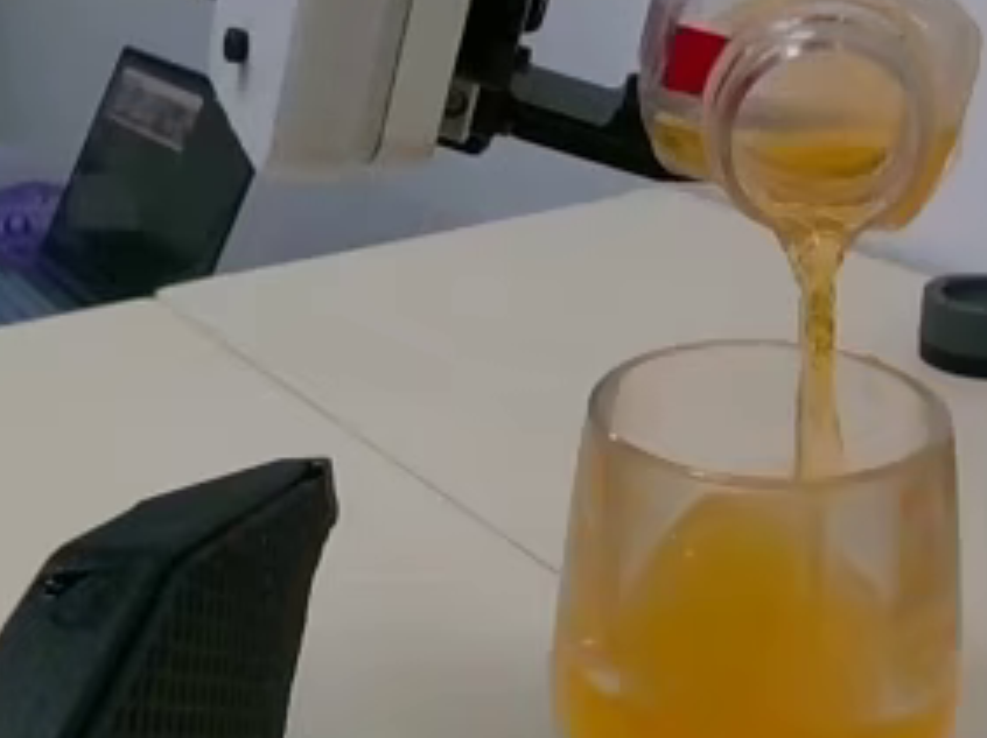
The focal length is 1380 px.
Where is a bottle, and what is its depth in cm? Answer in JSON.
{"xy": [803, 89], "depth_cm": 23.4}
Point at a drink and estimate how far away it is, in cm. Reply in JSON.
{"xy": [757, 711], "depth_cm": 22.1}
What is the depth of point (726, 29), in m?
0.24
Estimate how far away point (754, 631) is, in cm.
21.8
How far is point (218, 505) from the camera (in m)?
0.09
